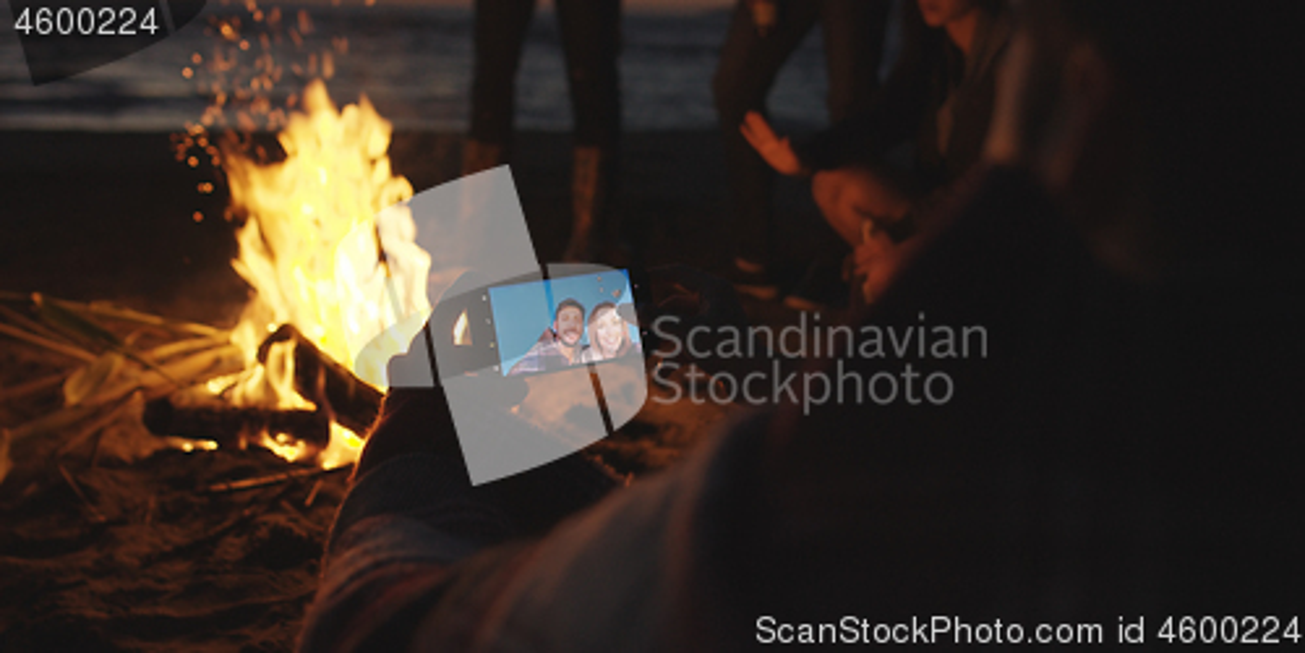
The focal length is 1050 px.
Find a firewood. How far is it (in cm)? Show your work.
Position in the image: (236, 421)
Opposite edges: (144, 419), (330, 427)
Size in the image = √((330 - 144)² + (427 - 419)²) = 186 px
True size ≈ 42.0 cm
Distance from the camera = focal length · true size / size in the image = 1050 · 42.0 / 186 = 237.1 cm
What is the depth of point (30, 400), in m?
2.63
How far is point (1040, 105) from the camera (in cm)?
84.3
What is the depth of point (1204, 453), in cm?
80.2
